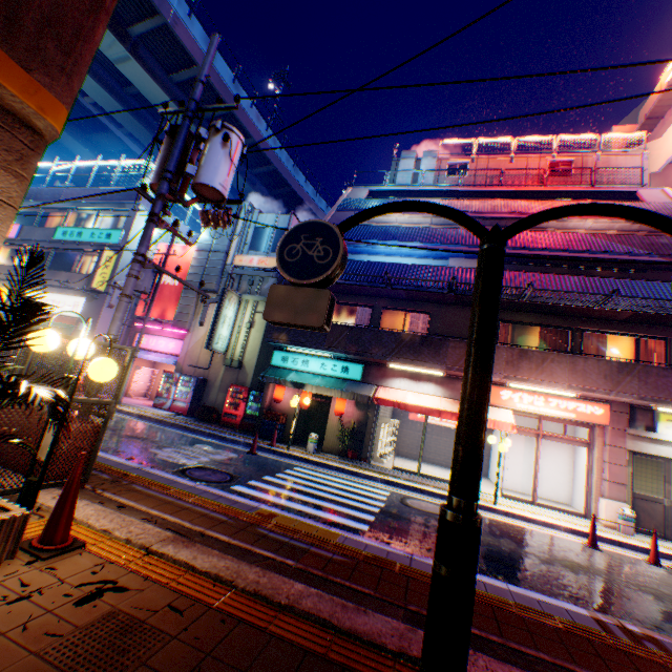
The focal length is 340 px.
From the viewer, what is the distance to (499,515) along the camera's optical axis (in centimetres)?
1040

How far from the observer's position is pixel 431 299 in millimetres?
14586

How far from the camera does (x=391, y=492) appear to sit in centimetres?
1041

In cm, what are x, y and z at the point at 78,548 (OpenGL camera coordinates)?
(-251, -207, -327)

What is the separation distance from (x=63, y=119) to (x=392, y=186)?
820 inches

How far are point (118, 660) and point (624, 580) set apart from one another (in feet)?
30.1

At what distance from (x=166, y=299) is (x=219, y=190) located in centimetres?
1524

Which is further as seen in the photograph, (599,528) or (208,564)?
(599,528)

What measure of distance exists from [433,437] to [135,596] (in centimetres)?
1808

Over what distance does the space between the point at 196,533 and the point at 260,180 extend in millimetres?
39296

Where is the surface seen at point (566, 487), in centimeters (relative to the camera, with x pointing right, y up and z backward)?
(987, -650, -1439)

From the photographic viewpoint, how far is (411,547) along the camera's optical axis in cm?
621

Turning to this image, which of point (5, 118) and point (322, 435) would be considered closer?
point (5, 118)

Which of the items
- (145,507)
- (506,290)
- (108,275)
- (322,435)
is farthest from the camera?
(108,275)

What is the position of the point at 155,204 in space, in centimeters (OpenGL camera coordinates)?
(-382, 280, -713)

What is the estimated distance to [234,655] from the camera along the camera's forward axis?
93.1 inches

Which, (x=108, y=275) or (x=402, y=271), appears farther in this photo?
(x=108, y=275)

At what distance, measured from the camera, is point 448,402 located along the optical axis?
43.5 feet

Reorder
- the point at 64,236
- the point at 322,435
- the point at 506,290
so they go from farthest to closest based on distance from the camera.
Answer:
the point at 64,236
the point at 322,435
the point at 506,290

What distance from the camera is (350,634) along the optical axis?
2.81m

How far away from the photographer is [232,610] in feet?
9.21

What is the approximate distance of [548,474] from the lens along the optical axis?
1468 cm

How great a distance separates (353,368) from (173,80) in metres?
28.4
